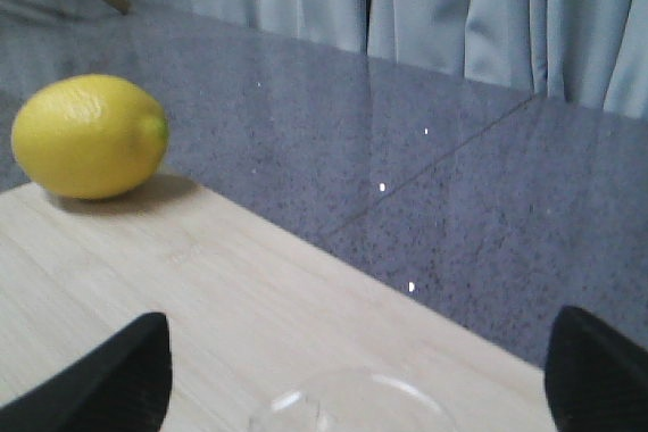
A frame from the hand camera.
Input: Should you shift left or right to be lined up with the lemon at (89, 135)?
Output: left
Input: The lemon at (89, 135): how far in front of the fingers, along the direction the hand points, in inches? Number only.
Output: 7.0
